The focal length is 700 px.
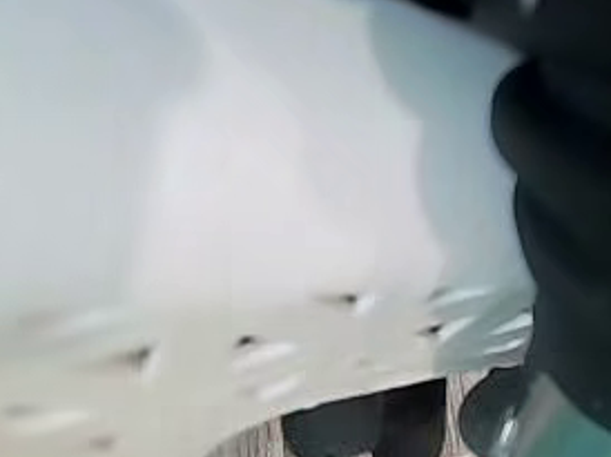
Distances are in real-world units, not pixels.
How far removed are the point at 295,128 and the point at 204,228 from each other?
11 mm

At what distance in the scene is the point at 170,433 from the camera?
0.08 metres

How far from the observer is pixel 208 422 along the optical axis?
81mm

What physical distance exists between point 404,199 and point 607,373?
3.3 centimetres

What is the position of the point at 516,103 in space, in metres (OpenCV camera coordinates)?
(0.020, -0.011, 0.065)

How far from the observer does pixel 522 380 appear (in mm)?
90

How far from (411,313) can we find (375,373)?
0.01 m

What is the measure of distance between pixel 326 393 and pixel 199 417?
1.5 cm

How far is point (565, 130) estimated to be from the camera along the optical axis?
6.1 cm

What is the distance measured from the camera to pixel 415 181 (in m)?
0.07

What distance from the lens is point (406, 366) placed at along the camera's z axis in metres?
0.08

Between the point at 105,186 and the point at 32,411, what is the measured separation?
2.7cm

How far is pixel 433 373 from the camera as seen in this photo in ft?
0.28

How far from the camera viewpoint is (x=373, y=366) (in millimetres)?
79

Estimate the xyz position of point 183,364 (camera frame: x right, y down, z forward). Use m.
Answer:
(-0.012, 0.013, 0.067)

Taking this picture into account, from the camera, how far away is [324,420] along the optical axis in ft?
0.36

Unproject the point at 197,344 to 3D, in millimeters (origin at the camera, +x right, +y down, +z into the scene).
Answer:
(-10, 11, 65)
